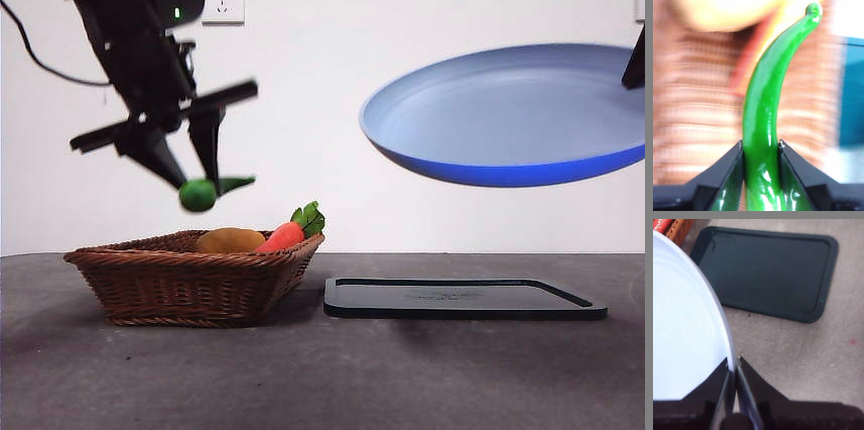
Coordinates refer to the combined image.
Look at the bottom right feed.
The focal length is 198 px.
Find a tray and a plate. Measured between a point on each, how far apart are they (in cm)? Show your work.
Tray: at (765, 269), depth ≈ 36.0 cm
Plate: at (656, 320), depth ≈ 17.7 cm
Offset across the image ≈ 15.9 cm
Depth offset = 36.0 - 17.7 = 18.3 cm
Distance = √(offset across the image² + depth offset²) = √(15.9² + 18.3²) = 24.2 cm
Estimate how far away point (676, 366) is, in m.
0.17
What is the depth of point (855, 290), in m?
0.31
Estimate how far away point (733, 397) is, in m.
0.12
